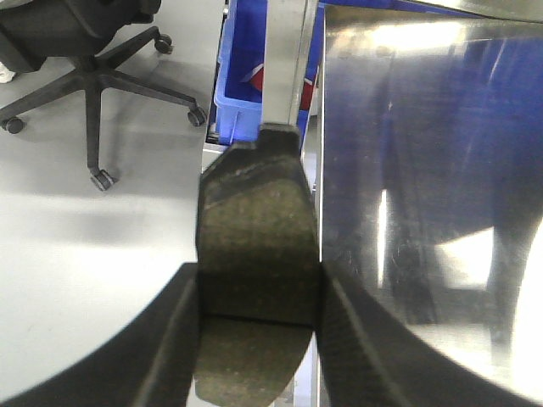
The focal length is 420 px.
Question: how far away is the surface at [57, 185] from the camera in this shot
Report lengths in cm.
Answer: 131.4 centimetres

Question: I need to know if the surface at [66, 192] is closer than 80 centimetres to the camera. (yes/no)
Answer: no

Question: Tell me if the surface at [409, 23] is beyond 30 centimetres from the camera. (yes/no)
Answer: yes

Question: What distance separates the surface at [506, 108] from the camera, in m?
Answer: 0.451 metres

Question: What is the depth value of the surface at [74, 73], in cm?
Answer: 130.4 centimetres

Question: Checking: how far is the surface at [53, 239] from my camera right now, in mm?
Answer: 1223 millimetres

